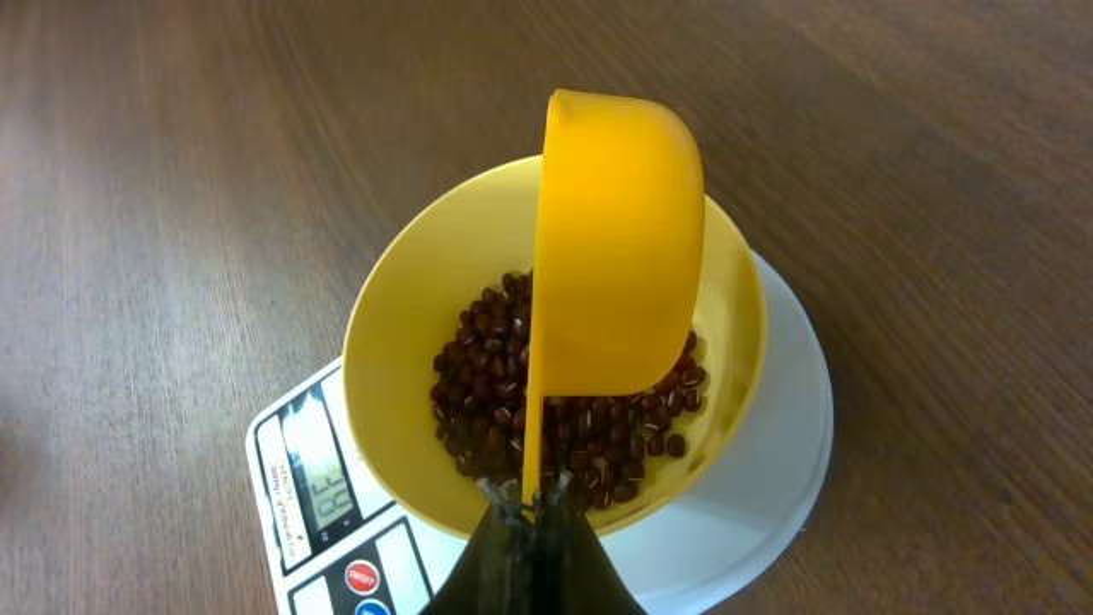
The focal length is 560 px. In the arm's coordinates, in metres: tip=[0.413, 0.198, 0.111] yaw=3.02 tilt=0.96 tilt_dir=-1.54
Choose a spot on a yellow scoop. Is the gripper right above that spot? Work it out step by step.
Yellow scoop: at (620, 221)
Spot straight below the gripper: (616, 566)
Offset right in the image: about 0.018 m
Offset up in the image: about 0.052 m
Image right, in the arm's axes = (cos(yaw), sin(yaw)) = (cos(3.02), sin(3.02)) = (-0.993, 0.121)
Image up, in the arm's axes = (-sin(yaw), cos(yaw)) = (-0.121, -0.993)
Move = offset right * image right + offset up * image up = 0.018 * (-0.993, 0.121) + 0.052 * (-0.121, -0.993) = (-0.024, -0.049) m
New position = tip + move = (0.413, 0.198) + (-0.024, -0.049) = (0.389, 0.149) m
Distance to move = sqrt((-0.024)^2 + (-0.049)^2) = 0.055 m
Lined up (within 0.02 m)? 0.055 >= 0.02, so no
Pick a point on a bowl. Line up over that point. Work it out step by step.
Bowl: at (465, 241)
Spot straight below the gripper: (616, 566)
Offset right in the image: about -0.039 m
Offset up in the image: about 0.099 m
Image right, in the arm's axes = (cos(yaw), sin(yaw)) = (cos(3.02), sin(3.02)) = (-0.993, 0.121)
Image up, in the arm's axes = (-sin(yaw), cos(yaw)) = (-0.121, -0.993)
Move = offset right * image right + offset up * image up = -0.039 * (-0.993, 0.121) + 0.099 * (-0.121, -0.993) = (0.027, -0.103) m
New position = tip + move = (0.413, 0.198) + (0.027, -0.103) = (0.440, 0.095) m
Distance to move = sqrt(0.027^2 + (-0.103)^2) = 0.106 m
Lined up to begin with (within 0.02 m)? 0.106 >= 0.02, so no
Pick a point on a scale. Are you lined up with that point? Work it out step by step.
Scale: at (362, 561)
Spot straight below the gripper: (616, 566)
Offset right in the image: about -0.090 m
Offset up in the image: about 0.001 m
Image right, in the arm's axes = (cos(yaw), sin(yaw)) = (cos(3.02), sin(3.02)) = (-0.993, 0.121)
Image up, in the arm's axes = (-sin(yaw), cos(yaw)) = (-0.121, -0.993)
Move = offset right * image right + offset up * image up = -0.090 * (-0.993, 0.121) + 0.001 * (-0.121, -0.993) = (0.089, -0.012) m
New position = tip + move = (0.413, 0.198) + (0.089, -0.012) = (0.502, 0.186) m
Distance to move = sqrt(0.089^2 + (-0.012)^2) = 0.090 m
Lined up (within 0.02 m)? 0.090 >= 0.02, so no
